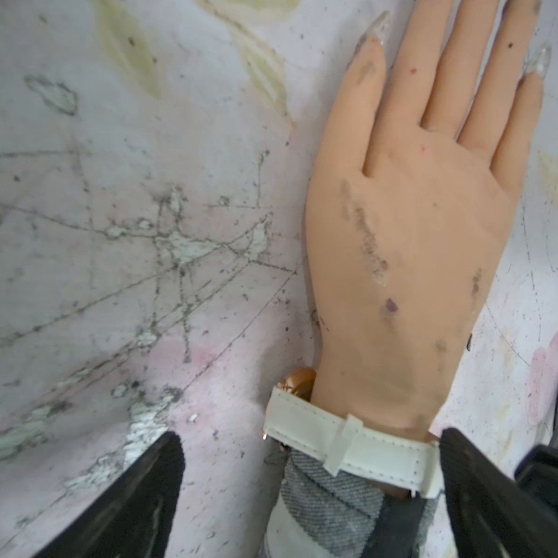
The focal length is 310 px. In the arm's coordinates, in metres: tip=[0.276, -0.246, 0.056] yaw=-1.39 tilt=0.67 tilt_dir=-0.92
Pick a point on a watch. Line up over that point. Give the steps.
Watch: at (373, 451)
Going straight down, the gripper lands at: (272, 407)
Offset right in the image ≈ 0.025 m
Offset up in the image ≈ -0.011 m
Image right, in the arm's axes = (cos(yaw), sin(yaw)) = (cos(-1.39), sin(-1.39)) = (0.180, -0.984)
Image up, in the arm's axes = (-sin(yaw), cos(yaw)) = (0.984, 0.180)
Move = offset right * image right + offset up * image up = 0.025 * (0.180, -0.984) + (-0.011) * (0.984, 0.180) = (-0.006, -0.027) m
Goal = tip + move = (0.276, -0.246) + (-0.006, -0.027) = (0.270, -0.273) m
Length of the move = sqrt((-0.006)^2 + (-0.027)^2) = 0.028 m
Already lined up (within 0.02 m)? 0.028 >= 0.02, so no
